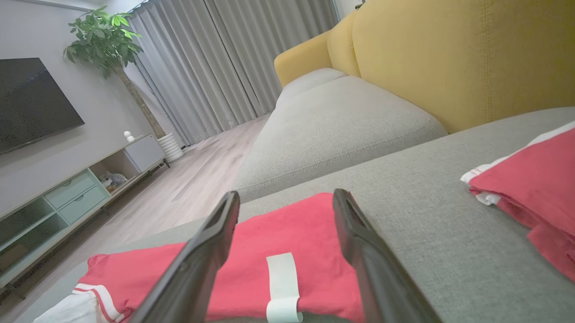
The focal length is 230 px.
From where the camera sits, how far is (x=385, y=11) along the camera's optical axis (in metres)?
0.796

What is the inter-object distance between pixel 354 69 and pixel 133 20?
345.0 cm

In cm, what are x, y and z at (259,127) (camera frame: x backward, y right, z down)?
(-292.4, -35.3, -41.7)

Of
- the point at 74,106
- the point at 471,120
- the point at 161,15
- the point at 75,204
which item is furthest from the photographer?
the point at 161,15

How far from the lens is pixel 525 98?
0.425m

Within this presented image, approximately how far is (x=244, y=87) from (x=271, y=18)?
0.976 meters

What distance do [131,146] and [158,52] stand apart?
1750 millimetres

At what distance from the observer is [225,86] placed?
3.565m

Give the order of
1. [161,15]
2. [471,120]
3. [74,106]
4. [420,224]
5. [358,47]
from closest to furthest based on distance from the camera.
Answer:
[420,224]
[471,120]
[358,47]
[74,106]
[161,15]

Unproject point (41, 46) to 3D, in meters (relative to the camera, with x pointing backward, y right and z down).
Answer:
(-2.235, -2.483, -1.169)

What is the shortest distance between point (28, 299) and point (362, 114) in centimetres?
211.8

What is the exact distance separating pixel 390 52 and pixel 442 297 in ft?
2.862

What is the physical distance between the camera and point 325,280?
0.571 feet

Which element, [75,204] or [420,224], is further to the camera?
[75,204]

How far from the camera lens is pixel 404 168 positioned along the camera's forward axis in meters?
0.316

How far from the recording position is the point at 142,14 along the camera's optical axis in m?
3.258

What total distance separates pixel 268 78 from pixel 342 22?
6.614ft

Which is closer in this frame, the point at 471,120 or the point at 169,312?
the point at 169,312

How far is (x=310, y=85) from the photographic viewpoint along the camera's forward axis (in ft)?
5.610

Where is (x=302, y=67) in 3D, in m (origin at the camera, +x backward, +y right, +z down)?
(-2.631, 0.165, -1.030)

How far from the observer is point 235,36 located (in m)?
3.312

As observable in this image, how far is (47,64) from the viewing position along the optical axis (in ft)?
7.376
